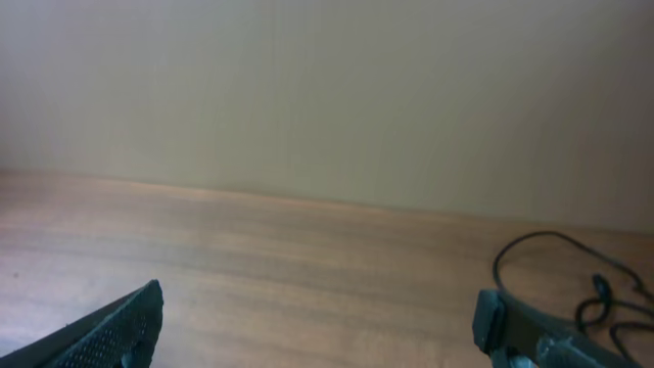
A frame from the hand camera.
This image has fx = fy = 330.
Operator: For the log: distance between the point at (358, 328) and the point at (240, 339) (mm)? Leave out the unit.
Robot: 141
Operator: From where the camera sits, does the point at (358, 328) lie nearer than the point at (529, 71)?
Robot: Yes.
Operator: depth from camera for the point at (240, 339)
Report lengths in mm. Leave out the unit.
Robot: 391
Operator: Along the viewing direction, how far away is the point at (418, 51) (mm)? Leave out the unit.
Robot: 505
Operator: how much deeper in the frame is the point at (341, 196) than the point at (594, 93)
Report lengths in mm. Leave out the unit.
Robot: 171
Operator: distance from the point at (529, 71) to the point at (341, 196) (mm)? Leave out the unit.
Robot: 370
